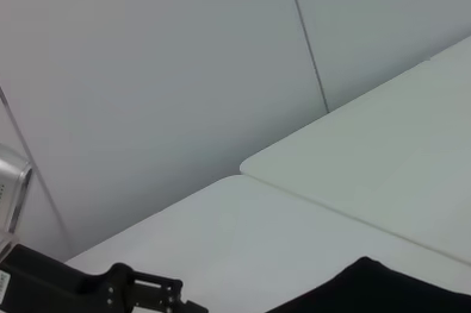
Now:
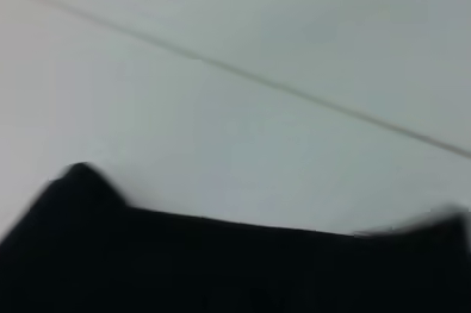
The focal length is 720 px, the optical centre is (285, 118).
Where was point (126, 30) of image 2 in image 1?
[393, 230]
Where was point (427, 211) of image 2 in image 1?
out of view
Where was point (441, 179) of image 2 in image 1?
out of view
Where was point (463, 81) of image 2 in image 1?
out of view
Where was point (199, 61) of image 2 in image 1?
[457, 260]
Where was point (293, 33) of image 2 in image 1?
out of view
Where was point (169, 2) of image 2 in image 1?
[428, 207]
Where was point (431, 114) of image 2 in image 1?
out of view
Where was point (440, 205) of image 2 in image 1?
out of view
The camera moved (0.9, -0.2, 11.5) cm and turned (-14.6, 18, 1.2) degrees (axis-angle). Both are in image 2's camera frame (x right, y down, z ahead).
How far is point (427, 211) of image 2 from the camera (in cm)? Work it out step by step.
Same point in image 1: out of view, so can't triangulate
Estimated depth ≈ 36.1 cm
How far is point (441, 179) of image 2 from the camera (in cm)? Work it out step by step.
Same point in image 1: out of view, so can't triangulate
Estimated depth ≈ 37.7 cm
